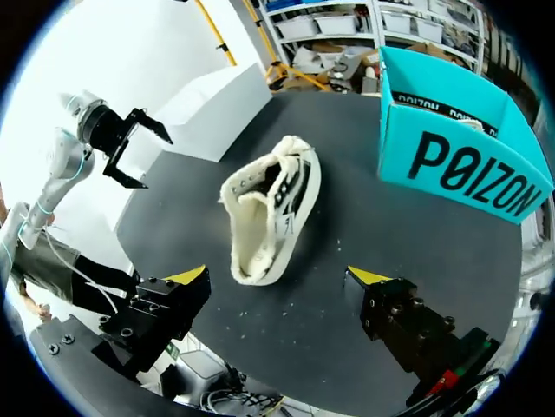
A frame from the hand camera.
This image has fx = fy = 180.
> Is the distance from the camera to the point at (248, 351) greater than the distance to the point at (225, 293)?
no
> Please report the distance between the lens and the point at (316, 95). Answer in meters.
about 0.457 meters
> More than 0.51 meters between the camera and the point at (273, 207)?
no
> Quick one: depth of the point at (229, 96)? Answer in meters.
about 0.392 meters
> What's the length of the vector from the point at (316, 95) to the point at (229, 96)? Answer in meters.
about 0.249 meters
